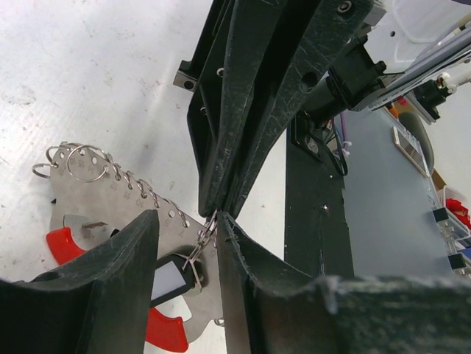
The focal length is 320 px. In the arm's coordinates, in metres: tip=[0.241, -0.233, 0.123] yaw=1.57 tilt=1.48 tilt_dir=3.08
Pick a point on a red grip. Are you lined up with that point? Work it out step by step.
Red grip: at (165, 335)
Spot straight below the gripper: (97, 274)
Error right in the picture ≈ 0.043 m
Error up in the picture ≈ -0.040 m
Picture right, in the arm's axes = (cos(yaw), sin(yaw)) = (cos(1.57), sin(1.57)) = (0.001, 1.000)
Picture up, in the arm's axes = (-sin(yaw), cos(yaw)) = (-1.000, 0.001)
Move = error right * picture right + error up * picture up = 0.043 * (0.001, 1.000) + (-0.040) * (-1.000, 0.001) = (0.040, 0.043) m
Target = tip + move = (0.241, -0.233) + (0.040, 0.043) = (0.281, -0.190) m
Distance to move = sqrt(0.040^2 + 0.043^2) = 0.059 m
Lined up (within 0.02 m)? 0.059 >= 0.02, so no
